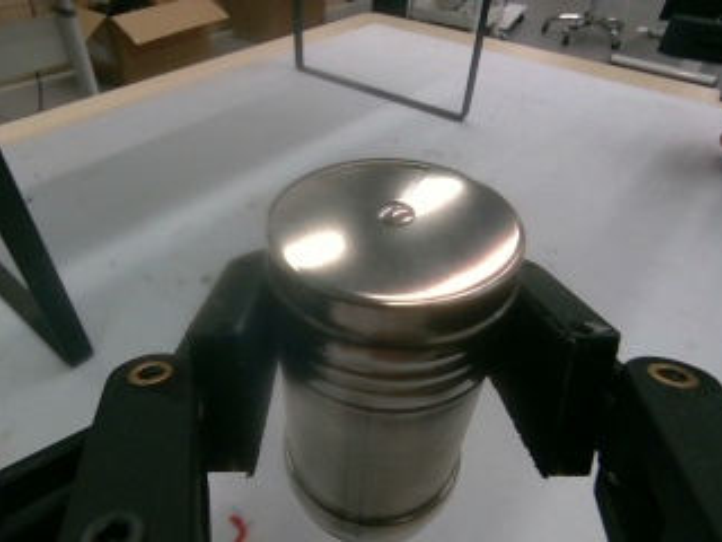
Point column 675, row 50 is how far from the camera (cm)?
The z-distance from the camera to point column 675, row 50 is 33.2 centimeters.

Looking at this photo, what's the depth of point column 678, row 75 (cm)?
In this image, the depth of point column 678, row 75 is roughly 245.2 centimeters.

In this picture, how far from the camera is point column 441, row 100 (cm)?
The distance from the camera to point column 441, row 100 is 47.7 centimeters.

